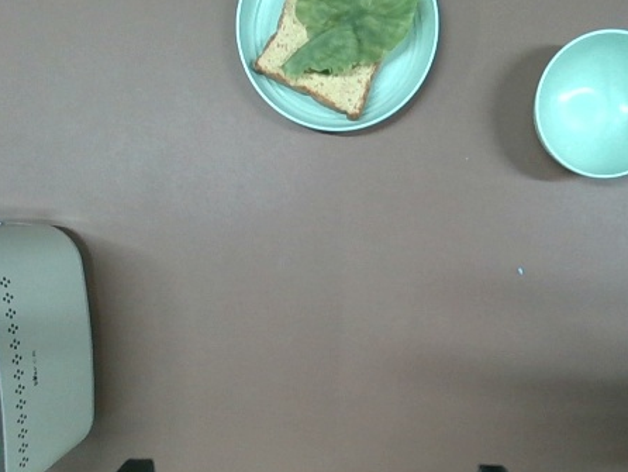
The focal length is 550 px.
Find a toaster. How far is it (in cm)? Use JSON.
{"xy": [31, 352], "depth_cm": 48.5}
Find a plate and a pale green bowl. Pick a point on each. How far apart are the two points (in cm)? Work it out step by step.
Plate: pixel (259, 28), depth ≈ 54.4 cm
Pale green bowl: pixel (607, 103), depth ≈ 54.0 cm
Difference in the image plane ≈ 35.5 cm
Depth difference = 54.4 − 54.0 = 0.4 cm
Total distance = √(difference in the image plane² + depth difference²) = √(35.5² + 0.4²) = 35.5 cm
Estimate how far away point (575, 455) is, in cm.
60.7
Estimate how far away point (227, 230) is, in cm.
58.5
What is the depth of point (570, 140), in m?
0.546
